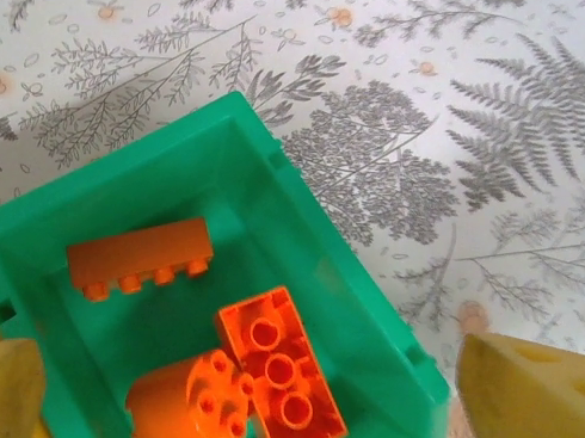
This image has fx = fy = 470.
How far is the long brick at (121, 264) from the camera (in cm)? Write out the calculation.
Actual span ≈ 6.2 cm
Edge pixels: (72, 277), (209, 242)
Apparent span = √((209 − 72)² + (277 − 242)²) = 141 px
Depth = focal length × actual span / apparent span = 470 × 6.2 / 141 = 20.7 cm
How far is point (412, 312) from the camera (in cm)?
25.3
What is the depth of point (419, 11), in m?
0.323
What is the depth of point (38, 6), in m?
0.283
